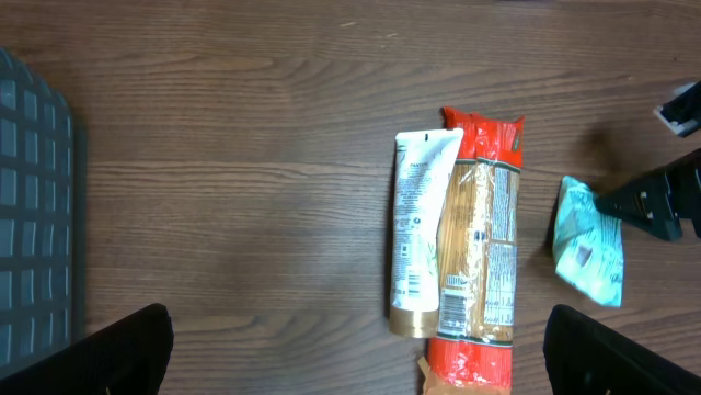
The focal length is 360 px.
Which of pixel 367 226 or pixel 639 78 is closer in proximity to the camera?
pixel 367 226

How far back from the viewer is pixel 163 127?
383mm

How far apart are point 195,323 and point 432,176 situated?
285 mm

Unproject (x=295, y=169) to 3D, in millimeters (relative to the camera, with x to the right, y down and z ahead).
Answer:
(-63, -32, 391)

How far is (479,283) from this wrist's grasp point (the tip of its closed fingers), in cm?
29.6

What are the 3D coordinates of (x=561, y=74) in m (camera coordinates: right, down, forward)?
(0.256, -0.153, 0.434)

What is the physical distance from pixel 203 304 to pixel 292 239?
0.113m

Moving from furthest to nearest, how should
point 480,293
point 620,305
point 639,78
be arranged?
point 639,78
point 620,305
point 480,293

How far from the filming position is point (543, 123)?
42.4cm

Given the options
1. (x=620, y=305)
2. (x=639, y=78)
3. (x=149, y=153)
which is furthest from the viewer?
(x=639, y=78)

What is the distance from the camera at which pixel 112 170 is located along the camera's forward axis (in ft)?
1.225

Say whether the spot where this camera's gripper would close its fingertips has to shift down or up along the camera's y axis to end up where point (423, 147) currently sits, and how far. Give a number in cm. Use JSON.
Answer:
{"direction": "up", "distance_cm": 8.7}

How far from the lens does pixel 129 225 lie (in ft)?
1.210

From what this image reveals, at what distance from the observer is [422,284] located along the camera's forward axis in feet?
1.110

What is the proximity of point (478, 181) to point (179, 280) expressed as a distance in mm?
326

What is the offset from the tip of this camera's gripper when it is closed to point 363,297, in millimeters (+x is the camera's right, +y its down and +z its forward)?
(12, 72, 286)

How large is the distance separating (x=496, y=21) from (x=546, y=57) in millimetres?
75

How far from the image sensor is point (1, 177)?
255 mm

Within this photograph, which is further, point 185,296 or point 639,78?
point 639,78

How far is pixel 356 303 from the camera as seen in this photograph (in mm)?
380

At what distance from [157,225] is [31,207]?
0.105m

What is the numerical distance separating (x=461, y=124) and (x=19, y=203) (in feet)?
1.311

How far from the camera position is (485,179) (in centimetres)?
36.7

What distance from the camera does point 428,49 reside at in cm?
42.2

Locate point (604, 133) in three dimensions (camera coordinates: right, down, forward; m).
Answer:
(0.306, -0.080, 0.429)

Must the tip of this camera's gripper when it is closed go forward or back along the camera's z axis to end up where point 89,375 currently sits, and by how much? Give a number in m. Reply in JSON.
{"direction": "back", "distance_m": 0.030}

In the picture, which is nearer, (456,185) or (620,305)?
(456,185)
